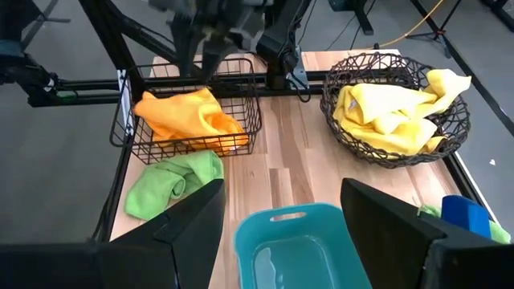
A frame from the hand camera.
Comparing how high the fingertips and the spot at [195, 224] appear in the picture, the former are higher.
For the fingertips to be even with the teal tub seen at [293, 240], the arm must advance 12.0 inches.
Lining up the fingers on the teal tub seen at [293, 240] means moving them 1.9 inches right and 11.3 inches down.
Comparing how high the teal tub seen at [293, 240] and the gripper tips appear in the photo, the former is lower.
